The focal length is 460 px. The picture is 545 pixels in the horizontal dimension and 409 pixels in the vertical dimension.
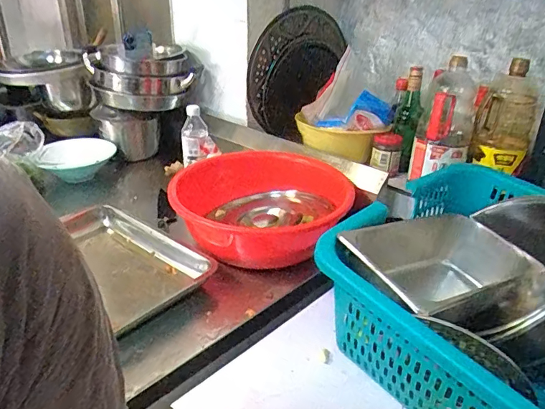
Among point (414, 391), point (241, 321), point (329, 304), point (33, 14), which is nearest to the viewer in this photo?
point (414, 391)

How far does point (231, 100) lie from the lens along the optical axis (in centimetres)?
133.2

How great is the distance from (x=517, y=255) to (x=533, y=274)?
38mm

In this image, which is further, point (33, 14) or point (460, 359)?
point (33, 14)

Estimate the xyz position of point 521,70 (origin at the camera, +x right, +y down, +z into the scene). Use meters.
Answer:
(0.567, -0.305, 1.061)

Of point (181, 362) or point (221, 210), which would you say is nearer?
point (181, 362)

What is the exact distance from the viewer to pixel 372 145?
44.12 inches

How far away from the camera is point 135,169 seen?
4.517 feet

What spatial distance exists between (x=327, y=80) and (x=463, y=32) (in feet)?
1.409

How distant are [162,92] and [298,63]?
43.2cm

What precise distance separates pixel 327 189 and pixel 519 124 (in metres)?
0.487

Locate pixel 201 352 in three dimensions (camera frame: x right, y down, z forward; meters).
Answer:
(-0.117, 0.243, 0.751)

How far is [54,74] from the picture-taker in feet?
4.948

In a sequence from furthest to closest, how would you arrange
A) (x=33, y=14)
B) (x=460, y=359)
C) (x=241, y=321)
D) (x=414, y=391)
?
(x=33, y=14) → (x=241, y=321) → (x=414, y=391) → (x=460, y=359)

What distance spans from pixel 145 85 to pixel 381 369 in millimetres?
1008

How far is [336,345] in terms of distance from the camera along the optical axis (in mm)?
789

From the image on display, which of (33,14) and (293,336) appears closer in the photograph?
(293,336)

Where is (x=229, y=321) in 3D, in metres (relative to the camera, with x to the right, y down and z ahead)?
(-0.075, 0.203, 0.793)

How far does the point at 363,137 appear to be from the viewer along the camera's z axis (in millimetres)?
1116

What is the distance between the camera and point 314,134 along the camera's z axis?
118.6 cm

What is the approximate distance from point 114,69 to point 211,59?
0.934ft

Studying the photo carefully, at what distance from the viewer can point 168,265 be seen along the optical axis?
913 millimetres

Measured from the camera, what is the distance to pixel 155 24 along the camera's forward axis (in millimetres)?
1540
